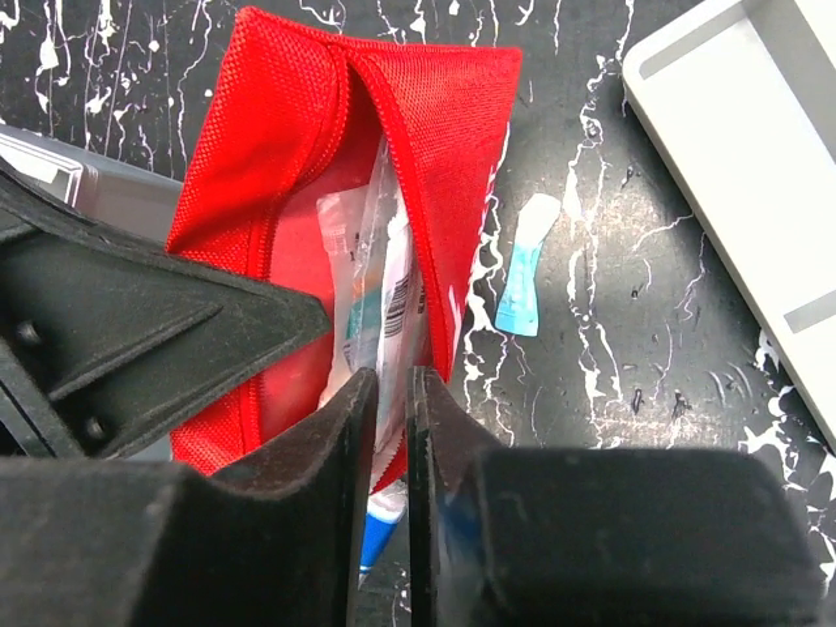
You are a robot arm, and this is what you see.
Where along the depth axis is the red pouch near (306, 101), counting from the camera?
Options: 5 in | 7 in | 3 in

5 in

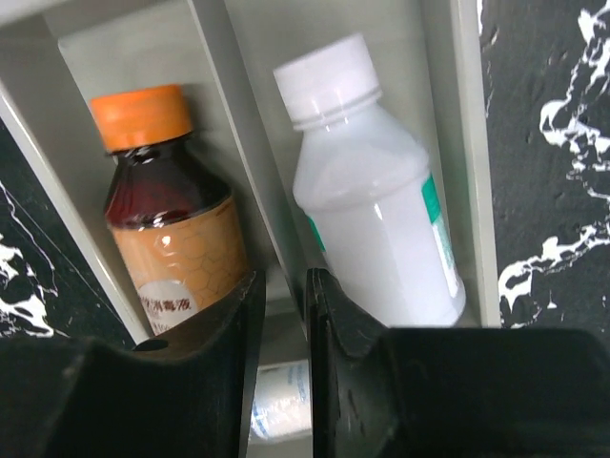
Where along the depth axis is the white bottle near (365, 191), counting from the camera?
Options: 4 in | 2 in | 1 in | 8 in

4 in

